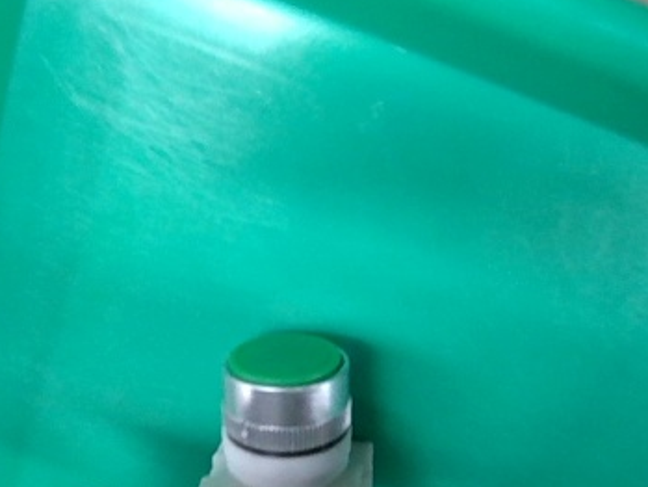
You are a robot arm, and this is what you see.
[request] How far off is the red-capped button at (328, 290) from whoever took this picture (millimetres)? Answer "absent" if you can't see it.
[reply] absent
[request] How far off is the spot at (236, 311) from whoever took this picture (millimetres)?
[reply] About 166 mm
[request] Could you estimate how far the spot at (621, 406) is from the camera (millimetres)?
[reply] About 160 mm
